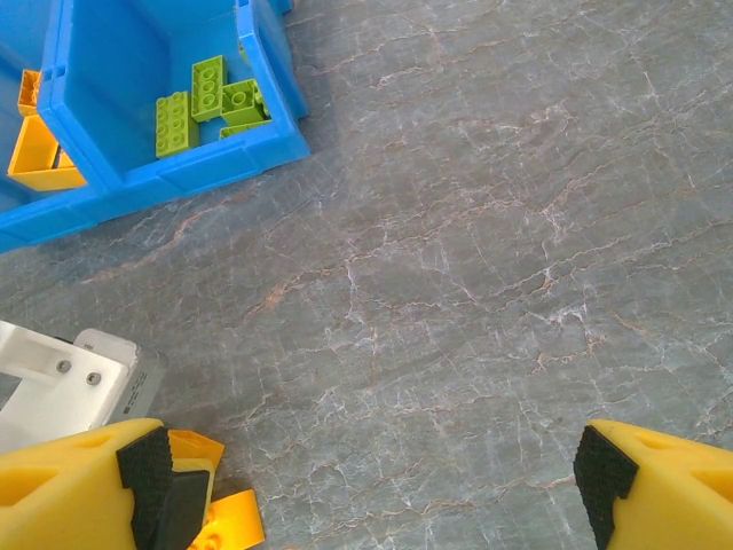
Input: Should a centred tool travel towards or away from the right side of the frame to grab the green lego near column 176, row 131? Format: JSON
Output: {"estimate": "away from"}
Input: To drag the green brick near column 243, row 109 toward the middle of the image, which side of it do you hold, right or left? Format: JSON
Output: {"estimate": "right"}
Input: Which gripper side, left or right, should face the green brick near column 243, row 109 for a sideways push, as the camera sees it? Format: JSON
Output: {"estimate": "left"}
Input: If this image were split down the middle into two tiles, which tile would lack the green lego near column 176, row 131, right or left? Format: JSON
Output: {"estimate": "right"}
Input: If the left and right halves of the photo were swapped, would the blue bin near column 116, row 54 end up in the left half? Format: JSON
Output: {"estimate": "no"}
